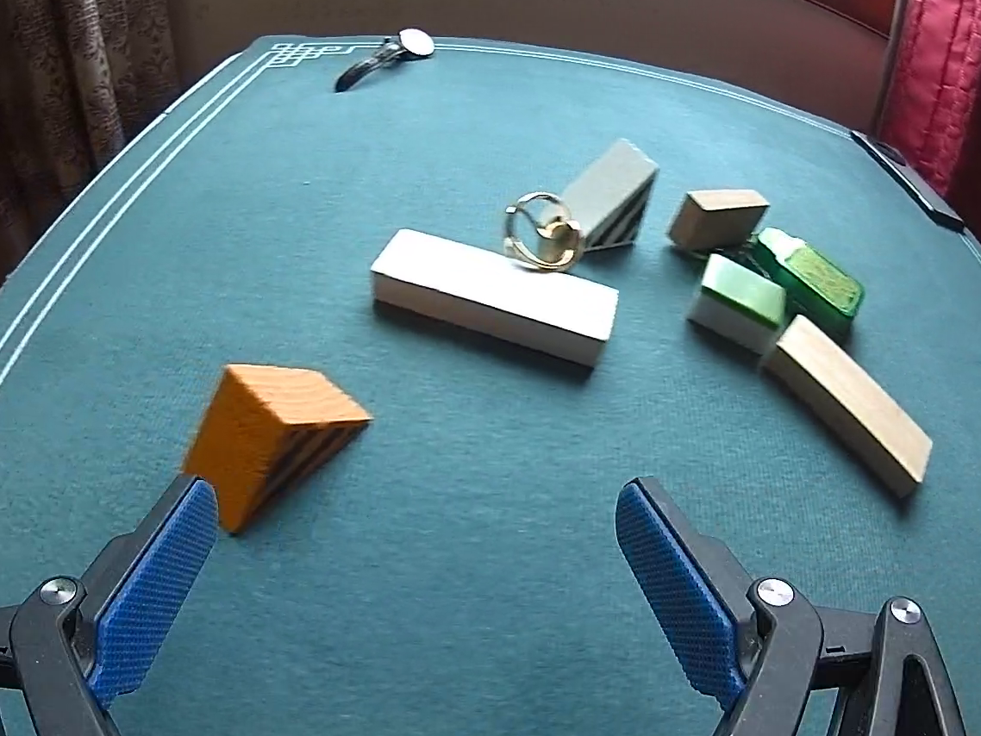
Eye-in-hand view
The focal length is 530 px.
Q1. Suppose a radar at the camera lens pinged once. Would the echo off the long pale wooden block at <844, 406> arrive after the echo off the wristwatch?
1. no 2. yes
A1. 1

Q2. If a ripple spread out evenly in all directions from the camera, which object would it pass second, the orange wedge block at <275, 440> or the small tan block at <715, 216>?
1. the small tan block 2. the orange wedge block
A2. 1

Q3. Suppose a laser rangefinder on the camera measures both. Which reflection returns sooner, the wristwatch or the orange wedge block at <275, 440>?
1. the wristwatch 2. the orange wedge block
A3. 2

Q4. To guide a person at the camera from the small tan block at <715, 216> to the orange wedge block at <275, 440>, do I say go left or right?
1. left 2. right
A4. 1

